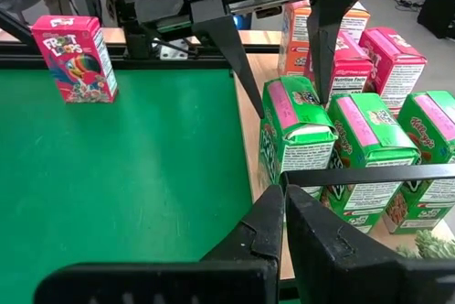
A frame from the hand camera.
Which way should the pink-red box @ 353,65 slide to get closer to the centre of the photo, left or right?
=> Left
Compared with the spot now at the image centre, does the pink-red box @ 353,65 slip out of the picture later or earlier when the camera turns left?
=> Earlier
